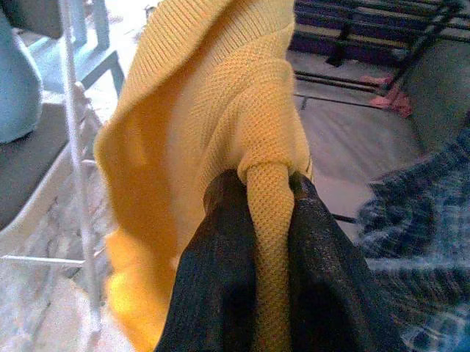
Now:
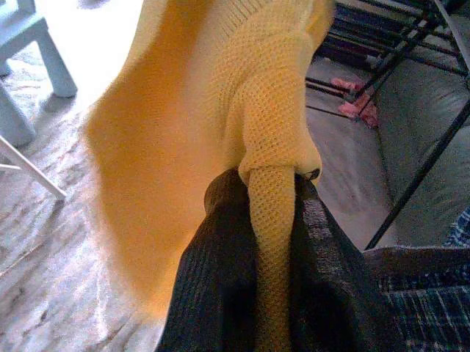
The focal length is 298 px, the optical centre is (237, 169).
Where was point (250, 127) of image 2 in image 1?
moved
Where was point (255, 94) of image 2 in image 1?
moved
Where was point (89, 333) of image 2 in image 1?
hidden
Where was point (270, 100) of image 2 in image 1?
moved
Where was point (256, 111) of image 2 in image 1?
moved
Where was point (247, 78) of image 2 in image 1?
moved
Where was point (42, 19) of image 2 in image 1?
[115, 52]
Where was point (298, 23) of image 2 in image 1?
moved
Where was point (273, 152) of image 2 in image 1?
moved
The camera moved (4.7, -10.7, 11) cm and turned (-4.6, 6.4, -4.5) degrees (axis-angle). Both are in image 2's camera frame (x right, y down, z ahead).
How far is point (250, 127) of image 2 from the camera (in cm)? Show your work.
In image 1: it moved, so can't triangulate
Estimated depth ≈ 6.7 cm
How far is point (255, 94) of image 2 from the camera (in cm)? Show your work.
In image 1: it moved, so can't triangulate
Estimated depth ≈ 6.8 cm
